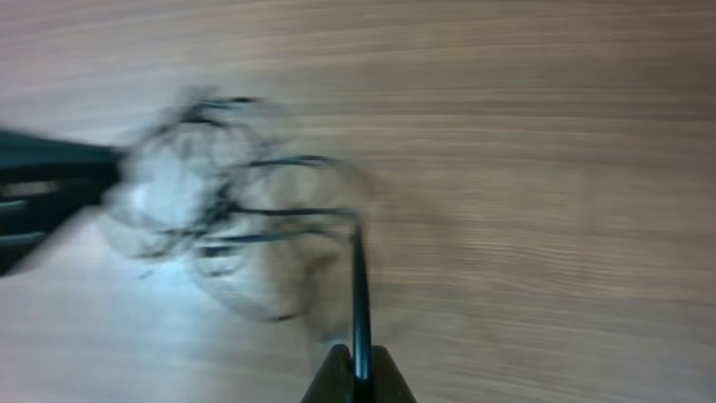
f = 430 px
(1) Where along the depth axis is pixel (342, 274), counting from the camera? A rough figure will do.
Solution: 37 cm
(2) distance from camera to pixel (80, 95)? A rough figure will do.
Solution: 49 cm
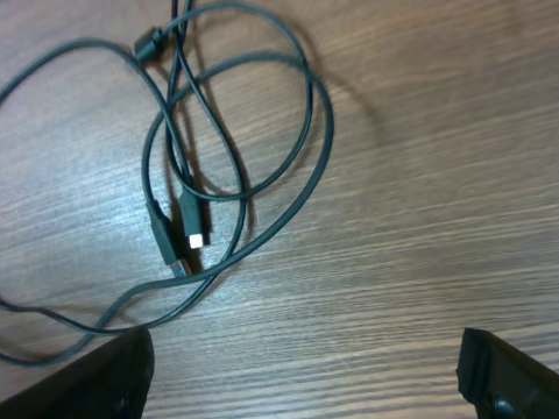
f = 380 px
(3) Where along the depth axis is pixel (537, 310), counting from the camera? A rough figure will do.
Solution: 16 cm
(4) distance from camera to pixel (236, 244)? A rough figure will do.
Solution: 21 cm
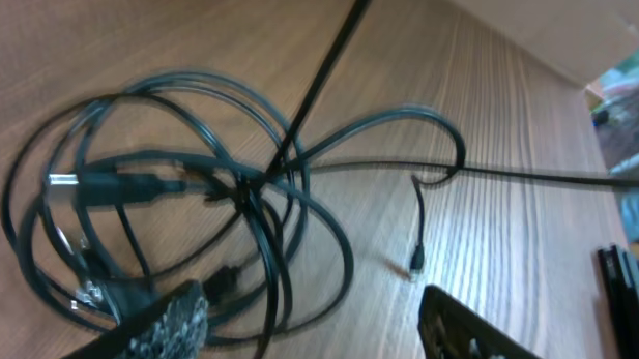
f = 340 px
(5) Where along the depth axis is pixel (171, 116), counting from the camera? A rough figure will do.
Solution: 25 cm
(6) distance from camera to pixel (570, 150)? A rough figure will do.
Solution: 47 cm
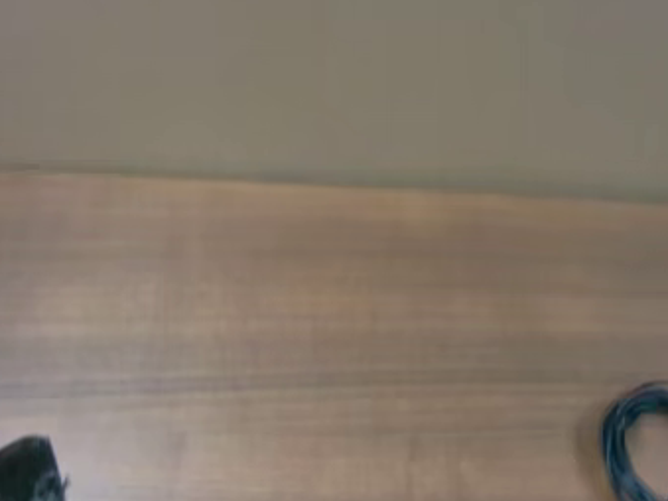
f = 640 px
(7) Where along the depth axis is pixel (20, 470), counting from the camera? A rough figure will do.
Solution: 9 cm
(8) distance from camera to pixel (241, 160)? A rough figure will do.
Solution: 66 cm
